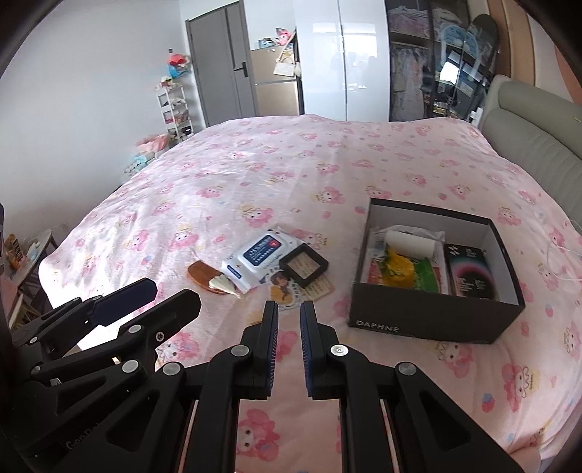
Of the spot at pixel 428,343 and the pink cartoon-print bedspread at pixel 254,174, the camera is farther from the pink cartoon-print bedspread at pixel 254,174.
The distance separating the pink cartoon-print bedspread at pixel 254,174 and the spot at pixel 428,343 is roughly 0.697 m.
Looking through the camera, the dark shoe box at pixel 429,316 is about 0.271 m away.
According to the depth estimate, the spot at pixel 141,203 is 0.694 m from the camera.
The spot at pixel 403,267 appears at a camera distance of 0.309 m.
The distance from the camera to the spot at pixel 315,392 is 0.065 m.
